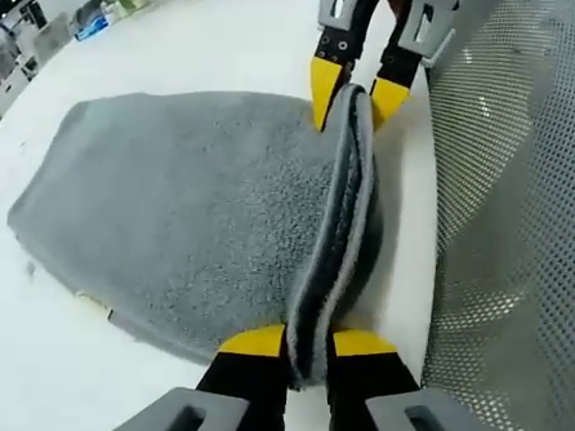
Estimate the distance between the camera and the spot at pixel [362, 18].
The camera is 5.3 inches from the spot at pixel [362, 18].

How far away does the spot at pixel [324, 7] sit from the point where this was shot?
Somewhere near 5.3 inches.

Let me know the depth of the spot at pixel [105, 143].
Looks like 8.0 inches.

